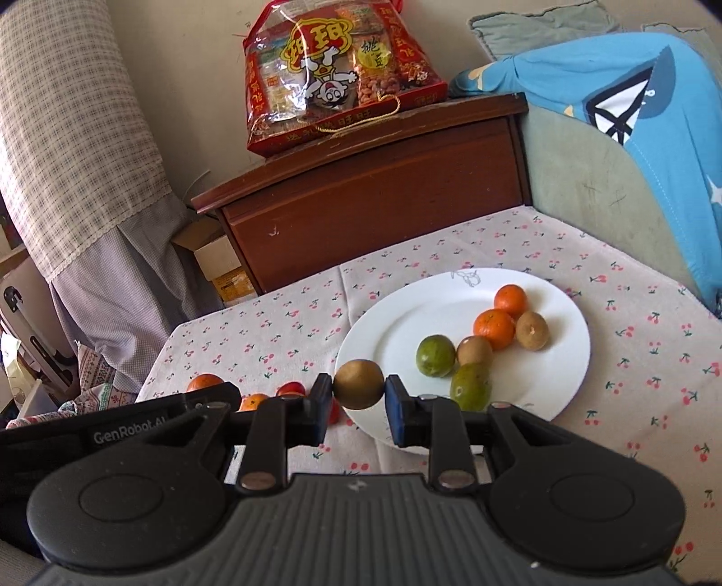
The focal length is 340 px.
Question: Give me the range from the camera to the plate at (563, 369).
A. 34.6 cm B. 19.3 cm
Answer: B.

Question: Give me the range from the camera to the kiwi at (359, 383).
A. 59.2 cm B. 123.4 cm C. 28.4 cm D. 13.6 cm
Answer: D.

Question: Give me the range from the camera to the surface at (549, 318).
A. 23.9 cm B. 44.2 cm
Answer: A.

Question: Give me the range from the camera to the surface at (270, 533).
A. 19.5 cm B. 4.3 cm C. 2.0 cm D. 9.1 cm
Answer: B.

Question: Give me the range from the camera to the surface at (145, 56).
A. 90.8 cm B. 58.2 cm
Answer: B.

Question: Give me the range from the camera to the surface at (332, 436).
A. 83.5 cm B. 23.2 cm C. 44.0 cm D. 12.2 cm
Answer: B.

